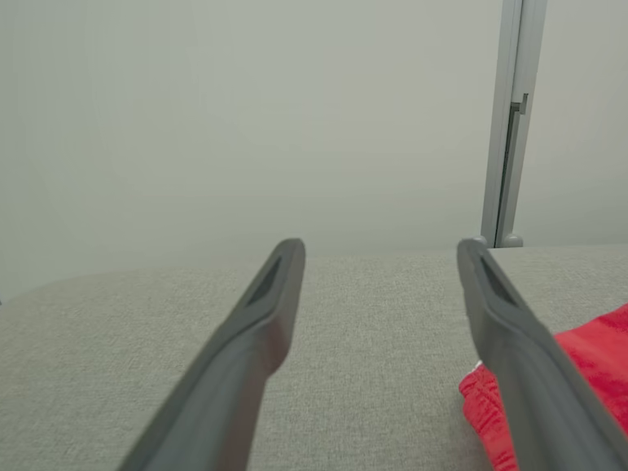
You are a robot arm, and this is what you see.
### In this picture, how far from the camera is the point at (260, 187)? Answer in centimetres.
75.0 centimetres.

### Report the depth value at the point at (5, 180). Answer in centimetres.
80.7 centimetres.

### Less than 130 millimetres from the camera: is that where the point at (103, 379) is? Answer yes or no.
No.

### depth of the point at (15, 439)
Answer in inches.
11.1 inches.

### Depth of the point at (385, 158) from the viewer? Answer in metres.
0.694 metres.

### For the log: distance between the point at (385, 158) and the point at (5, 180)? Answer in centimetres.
68.5 centimetres.

